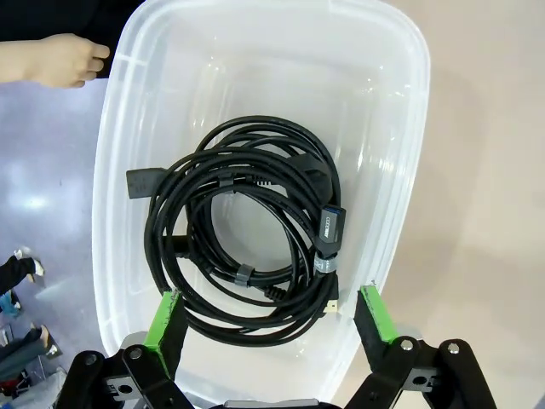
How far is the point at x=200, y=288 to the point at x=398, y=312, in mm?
215 mm
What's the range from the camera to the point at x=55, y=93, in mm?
1440 mm
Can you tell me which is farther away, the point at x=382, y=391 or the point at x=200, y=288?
the point at x=200, y=288
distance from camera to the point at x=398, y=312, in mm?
288 mm
